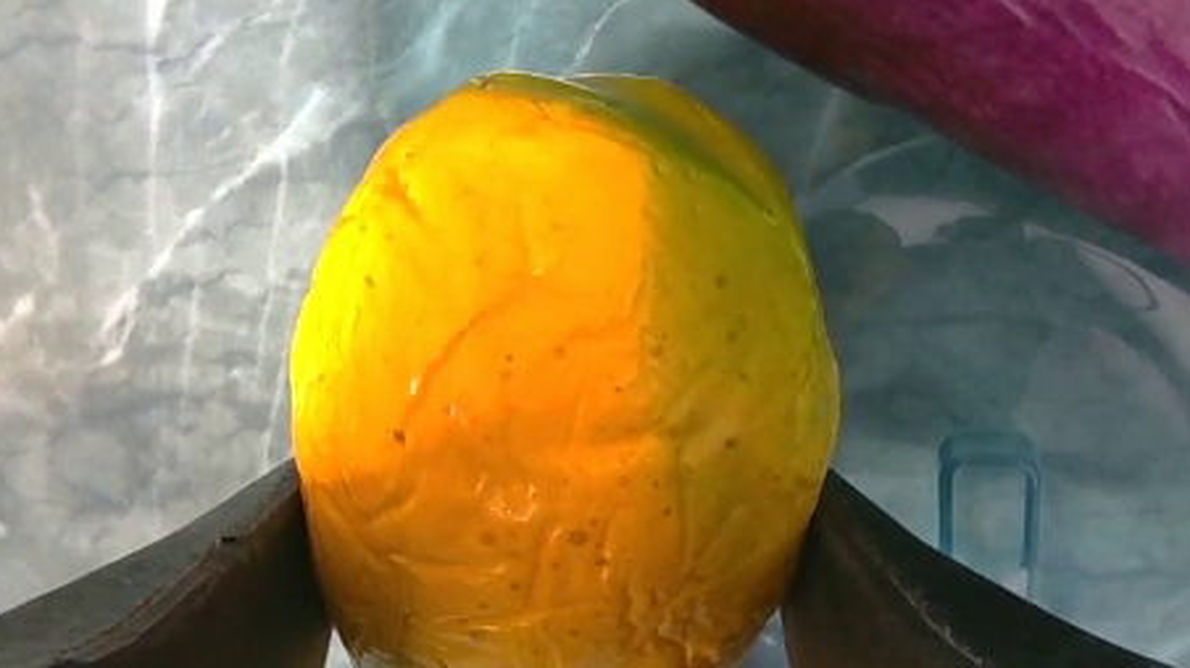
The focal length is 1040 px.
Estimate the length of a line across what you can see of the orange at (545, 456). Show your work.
Physical size ≈ 5.6 cm
Opposite edges: (307, 501), (837, 401)
Size in the image = √((837 − 307)² + (501 − 401)²) = 539 px
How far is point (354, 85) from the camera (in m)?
0.161
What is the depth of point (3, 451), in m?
0.225
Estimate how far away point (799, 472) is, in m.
0.105
